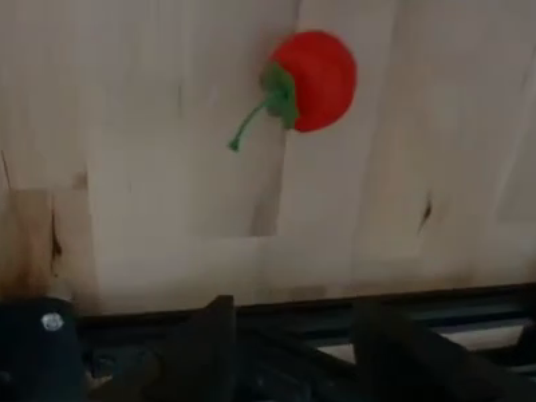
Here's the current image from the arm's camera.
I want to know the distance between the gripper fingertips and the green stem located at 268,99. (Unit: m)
0.102
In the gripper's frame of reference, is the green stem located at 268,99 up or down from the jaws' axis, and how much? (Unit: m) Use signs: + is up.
0.051
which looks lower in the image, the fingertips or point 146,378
point 146,378
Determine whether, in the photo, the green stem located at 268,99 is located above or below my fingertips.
above
